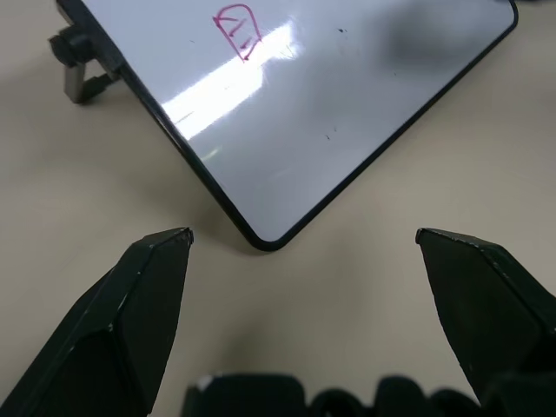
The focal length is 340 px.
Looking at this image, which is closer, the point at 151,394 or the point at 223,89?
the point at 151,394

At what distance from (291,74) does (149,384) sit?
0.429 ft

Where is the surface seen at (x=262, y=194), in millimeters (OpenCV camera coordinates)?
(-6, -7, 144)

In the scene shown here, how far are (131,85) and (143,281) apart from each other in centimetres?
8.9

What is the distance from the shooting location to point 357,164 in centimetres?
16.5

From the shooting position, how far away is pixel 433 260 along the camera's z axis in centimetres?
9.4

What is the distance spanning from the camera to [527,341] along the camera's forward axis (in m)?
0.061

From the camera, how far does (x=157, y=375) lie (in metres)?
0.073

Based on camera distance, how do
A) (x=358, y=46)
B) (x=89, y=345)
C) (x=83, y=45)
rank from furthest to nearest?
(x=358, y=46), (x=83, y=45), (x=89, y=345)

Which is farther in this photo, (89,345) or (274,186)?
(274,186)

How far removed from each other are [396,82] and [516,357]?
150mm

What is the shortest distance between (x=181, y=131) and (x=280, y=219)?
0.174 ft

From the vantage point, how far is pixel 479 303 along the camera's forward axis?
2.87 inches

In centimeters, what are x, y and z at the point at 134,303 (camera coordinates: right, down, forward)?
(-2.7, 1.7, 6.4)

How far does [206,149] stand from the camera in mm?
136

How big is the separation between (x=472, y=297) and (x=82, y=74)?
0.177 meters

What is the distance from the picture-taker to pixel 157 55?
0.424 feet

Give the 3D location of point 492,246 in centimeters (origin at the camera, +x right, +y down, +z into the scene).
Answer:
(4.8, 0.8, 7.5)

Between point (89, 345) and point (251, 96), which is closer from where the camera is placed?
point (89, 345)

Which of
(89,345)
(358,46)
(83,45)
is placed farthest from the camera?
(358,46)

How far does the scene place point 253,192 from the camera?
0.142 m

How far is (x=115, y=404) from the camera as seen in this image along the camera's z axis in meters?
0.061

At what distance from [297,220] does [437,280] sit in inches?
2.67
